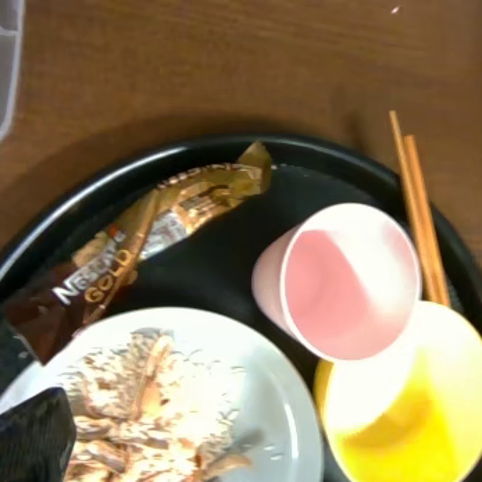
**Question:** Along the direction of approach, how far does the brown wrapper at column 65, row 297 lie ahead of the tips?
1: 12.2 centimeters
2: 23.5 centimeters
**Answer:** 1

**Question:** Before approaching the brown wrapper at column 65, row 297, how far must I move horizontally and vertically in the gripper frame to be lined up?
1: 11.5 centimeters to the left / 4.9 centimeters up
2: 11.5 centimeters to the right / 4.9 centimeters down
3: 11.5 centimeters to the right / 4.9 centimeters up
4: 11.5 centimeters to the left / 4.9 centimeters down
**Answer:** 4

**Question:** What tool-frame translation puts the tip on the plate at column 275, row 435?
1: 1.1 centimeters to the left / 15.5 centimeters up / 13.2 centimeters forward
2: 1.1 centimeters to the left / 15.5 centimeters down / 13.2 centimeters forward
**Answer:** 2

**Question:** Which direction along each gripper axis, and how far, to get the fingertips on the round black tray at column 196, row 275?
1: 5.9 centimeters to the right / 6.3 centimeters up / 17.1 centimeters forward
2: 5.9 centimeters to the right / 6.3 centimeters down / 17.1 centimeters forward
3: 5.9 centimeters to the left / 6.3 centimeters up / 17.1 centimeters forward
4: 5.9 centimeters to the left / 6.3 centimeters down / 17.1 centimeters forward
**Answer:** 4

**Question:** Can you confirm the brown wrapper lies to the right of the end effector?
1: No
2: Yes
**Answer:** 1

